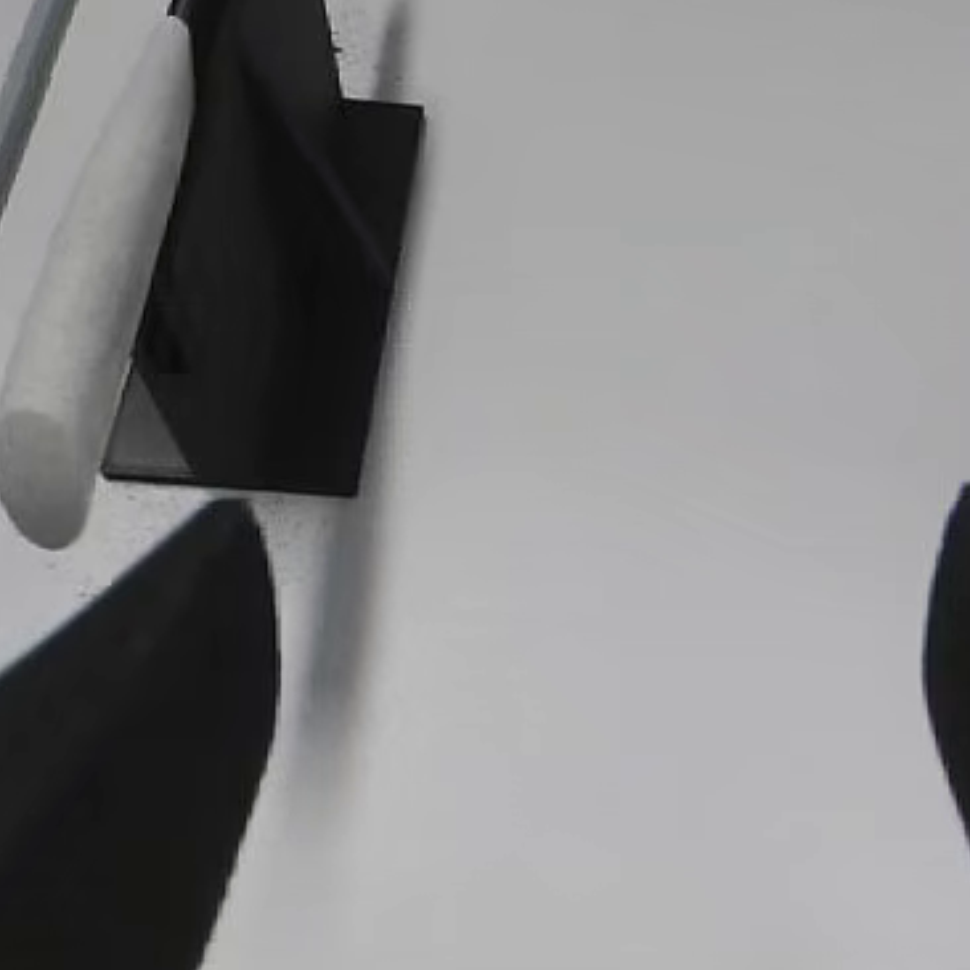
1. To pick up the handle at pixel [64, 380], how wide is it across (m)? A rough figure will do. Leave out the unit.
0.02
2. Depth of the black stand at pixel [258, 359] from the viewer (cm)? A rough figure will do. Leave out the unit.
38
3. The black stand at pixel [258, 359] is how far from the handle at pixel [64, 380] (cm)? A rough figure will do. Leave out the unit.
13
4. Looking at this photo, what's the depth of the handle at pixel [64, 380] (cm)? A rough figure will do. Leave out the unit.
26
